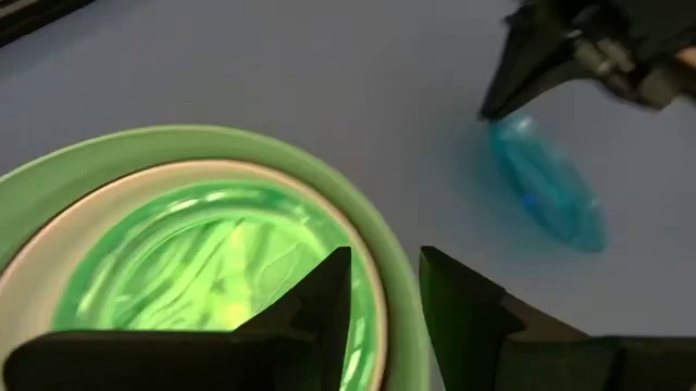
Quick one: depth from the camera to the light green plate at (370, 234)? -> about 23.3 cm
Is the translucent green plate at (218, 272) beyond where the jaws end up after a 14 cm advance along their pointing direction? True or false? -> false
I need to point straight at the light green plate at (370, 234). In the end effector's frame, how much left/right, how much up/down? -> right 0.2 cm / down 4.6 cm
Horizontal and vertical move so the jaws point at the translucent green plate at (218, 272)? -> left 8.9 cm / down 5.6 cm
